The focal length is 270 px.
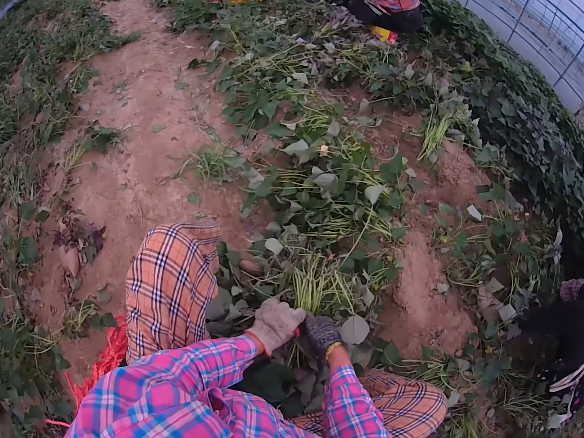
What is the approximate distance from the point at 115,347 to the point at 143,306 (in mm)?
239

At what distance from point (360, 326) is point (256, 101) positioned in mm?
876

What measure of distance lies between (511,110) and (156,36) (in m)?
2.26

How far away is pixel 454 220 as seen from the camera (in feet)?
2.54

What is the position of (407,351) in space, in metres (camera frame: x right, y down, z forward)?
(0.360, 0.418, 0.732)

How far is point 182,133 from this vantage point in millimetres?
1029

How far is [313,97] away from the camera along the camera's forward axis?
1.04 m

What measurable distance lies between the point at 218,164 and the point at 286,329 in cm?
62.6

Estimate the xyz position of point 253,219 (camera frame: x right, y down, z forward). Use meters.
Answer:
(-0.135, 0.001, 0.959)

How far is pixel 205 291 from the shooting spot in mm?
427

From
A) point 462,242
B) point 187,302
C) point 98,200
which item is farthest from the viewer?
point 98,200

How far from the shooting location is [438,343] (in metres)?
0.72

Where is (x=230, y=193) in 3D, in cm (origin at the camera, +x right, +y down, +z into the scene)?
(-22.3, -9.3, 97.9)

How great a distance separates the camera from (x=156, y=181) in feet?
2.98

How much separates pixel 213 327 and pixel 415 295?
1.946 ft

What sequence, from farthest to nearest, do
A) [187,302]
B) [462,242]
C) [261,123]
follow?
[261,123] > [462,242] > [187,302]

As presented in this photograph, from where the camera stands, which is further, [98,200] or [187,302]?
[98,200]

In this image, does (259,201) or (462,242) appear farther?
(259,201)

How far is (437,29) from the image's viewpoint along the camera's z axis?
79.62 inches

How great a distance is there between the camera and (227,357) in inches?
15.42

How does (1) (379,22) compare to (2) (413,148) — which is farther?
(1) (379,22)

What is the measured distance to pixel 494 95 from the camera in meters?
1.10

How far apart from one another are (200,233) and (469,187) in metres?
1.03
